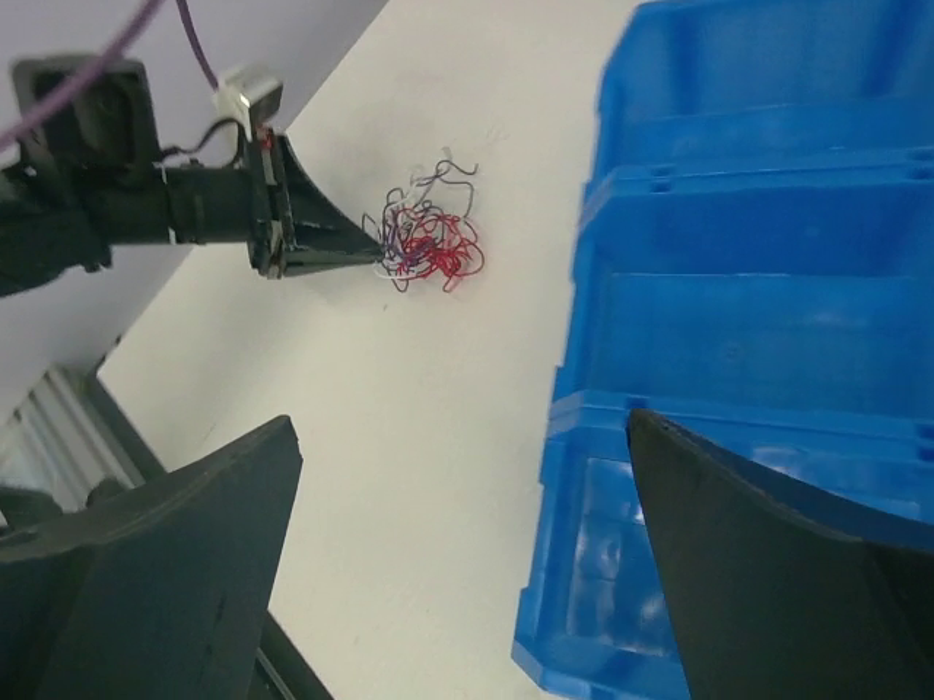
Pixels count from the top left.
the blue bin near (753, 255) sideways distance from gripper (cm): 20.3 to the right
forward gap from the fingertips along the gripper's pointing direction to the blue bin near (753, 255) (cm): 22.9
